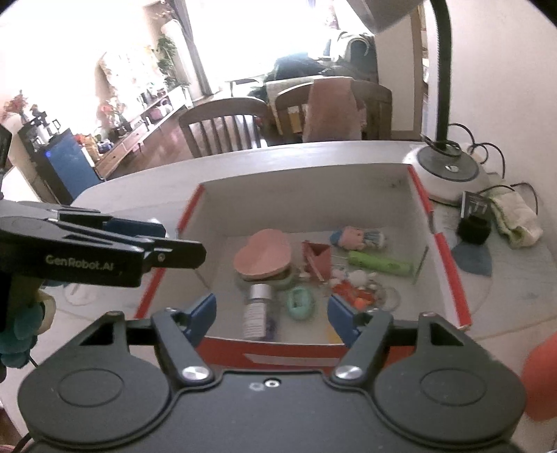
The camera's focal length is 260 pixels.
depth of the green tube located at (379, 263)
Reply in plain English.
The camera sees the green tube located at (379, 263) at a depth of 28.6 centimetres.

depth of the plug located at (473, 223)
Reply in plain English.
The camera sees the plug located at (473, 223) at a depth of 26.4 centimetres.

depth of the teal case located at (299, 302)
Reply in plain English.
The camera sees the teal case located at (299, 302) at a depth of 27.5 centimetres.

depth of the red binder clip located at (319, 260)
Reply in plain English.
The camera sees the red binder clip located at (319, 260) at a depth of 27.8 centimetres.

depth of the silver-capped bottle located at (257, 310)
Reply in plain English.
The camera sees the silver-capped bottle located at (257, 310) at a depth of 25.5 centimetres.

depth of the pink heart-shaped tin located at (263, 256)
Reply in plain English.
The camera sees the pink heart-shaped tin located at (263, 256) at a depth of 30.5 centimetres.

